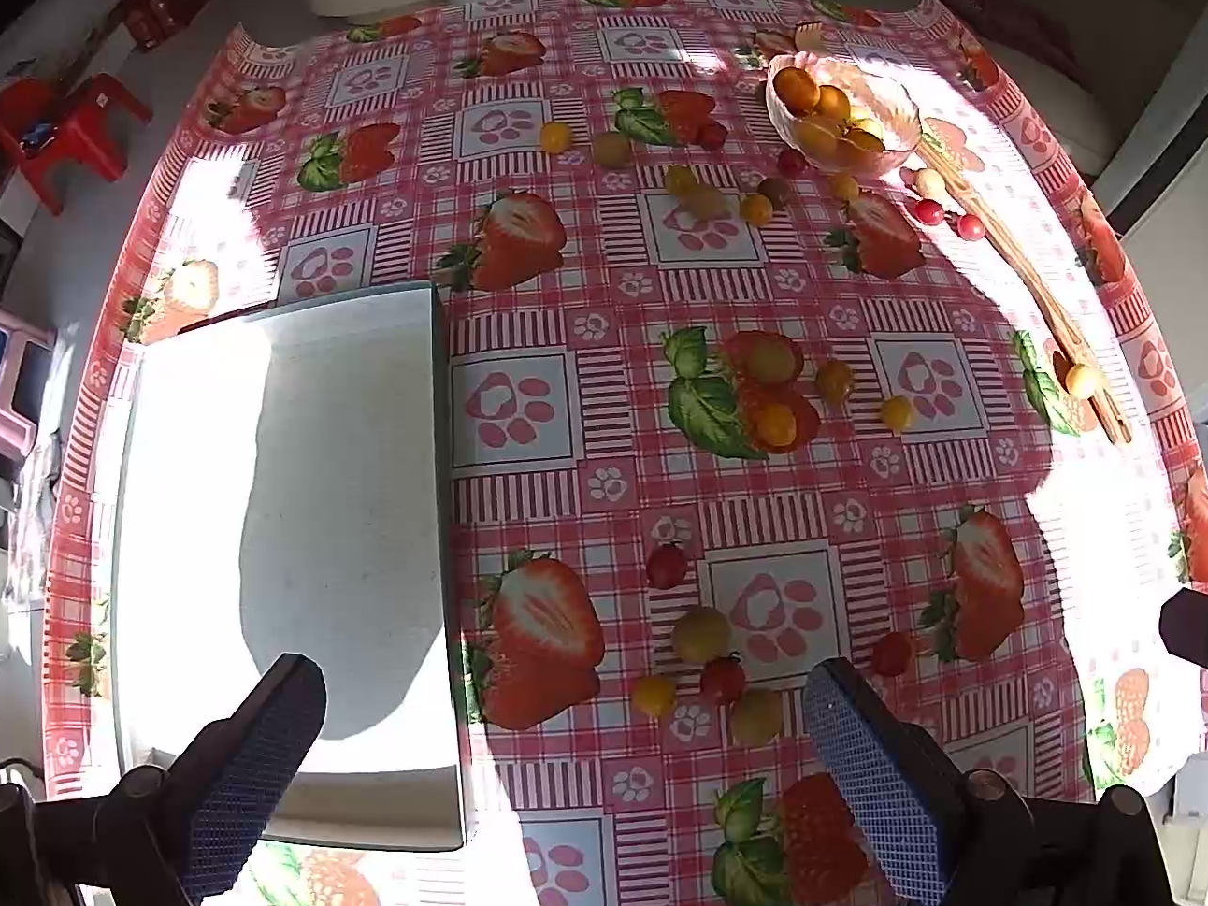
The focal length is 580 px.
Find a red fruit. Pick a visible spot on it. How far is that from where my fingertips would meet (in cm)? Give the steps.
Where the fingertips would meet: pixel (560, 643), depth ≈ 13.1 cm
Red fruit: pixel (542, 608), depth ≈ 27.8 cm
Ahead = object depth − fingertip depth = 27.8 − 13.1 = 14.7 cm
Right of the fingertips ≈ -0.9 cm
Down from the fingertips ≈ 2.1 cm
Total distance = √(ahead² + right² + down²) = √(14.7² + (-0.9)² + 2.1²) = 14.9 cm
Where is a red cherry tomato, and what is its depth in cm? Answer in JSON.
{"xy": [724, 680], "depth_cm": 25.9}
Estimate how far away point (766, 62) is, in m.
0.390
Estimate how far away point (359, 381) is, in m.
0.315
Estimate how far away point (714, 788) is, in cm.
24.7
